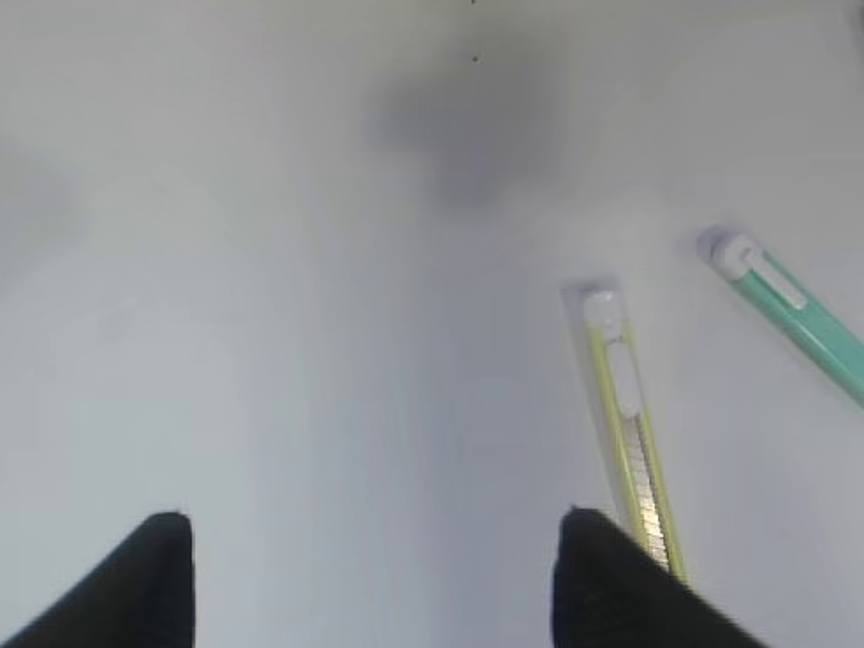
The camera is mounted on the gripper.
How much do the fingers need to go left or right to get in line with the yellow-green knife located at <632, 435>?
[a] 0.10 metres to the right
[b] 0.10 metres to the left
Answer: a
What depth does the camera see the yellow-green knife located at <632, 435> at?
[a] 0.33 metres
[b] 0.10 metres
[c] 0.18 metres
[d] 0.60 metres
Answer: a
